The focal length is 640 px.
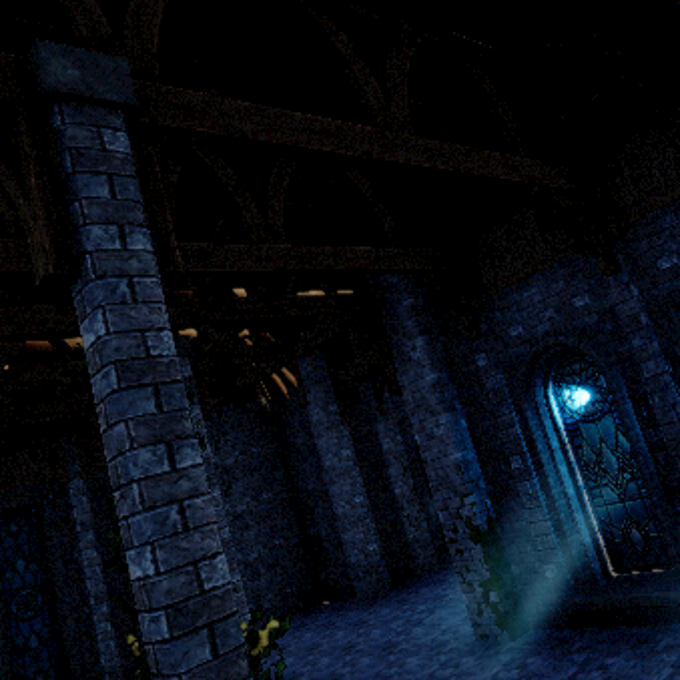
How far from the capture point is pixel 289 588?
849 inches

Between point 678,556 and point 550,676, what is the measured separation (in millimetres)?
2548

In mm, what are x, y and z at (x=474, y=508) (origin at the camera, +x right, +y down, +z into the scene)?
(2525, 3090, 11569)

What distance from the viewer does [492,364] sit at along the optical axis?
11.5 m

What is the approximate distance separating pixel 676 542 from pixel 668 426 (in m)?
1.72

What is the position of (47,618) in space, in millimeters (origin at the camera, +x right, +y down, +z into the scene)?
(-7388, 7242, 18240)

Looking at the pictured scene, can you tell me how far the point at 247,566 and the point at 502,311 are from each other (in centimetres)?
1368

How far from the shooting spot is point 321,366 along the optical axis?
69.3ft

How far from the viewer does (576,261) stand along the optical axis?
9958 millimetres

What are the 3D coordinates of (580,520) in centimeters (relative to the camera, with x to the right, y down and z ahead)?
(408, 304, 1034)

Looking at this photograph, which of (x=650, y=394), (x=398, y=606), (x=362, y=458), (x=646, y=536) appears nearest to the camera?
(x=650, y=394)

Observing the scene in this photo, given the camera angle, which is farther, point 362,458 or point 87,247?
point 362,458

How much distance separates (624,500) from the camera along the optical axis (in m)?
10.0

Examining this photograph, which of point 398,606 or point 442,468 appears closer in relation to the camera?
point 442,468

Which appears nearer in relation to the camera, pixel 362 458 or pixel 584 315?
pixel 584 315

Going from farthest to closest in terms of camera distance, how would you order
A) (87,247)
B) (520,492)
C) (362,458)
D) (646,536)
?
(362,458) > (520,492) > (646,536) > (87,247)

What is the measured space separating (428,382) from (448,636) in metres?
5.20

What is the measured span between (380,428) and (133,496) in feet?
57.6

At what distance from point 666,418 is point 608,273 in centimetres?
232

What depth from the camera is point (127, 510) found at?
4.43 m

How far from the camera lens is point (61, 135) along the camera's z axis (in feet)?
16.0

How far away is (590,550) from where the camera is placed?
33.6 feet

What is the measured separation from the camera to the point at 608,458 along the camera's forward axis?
10.2 m
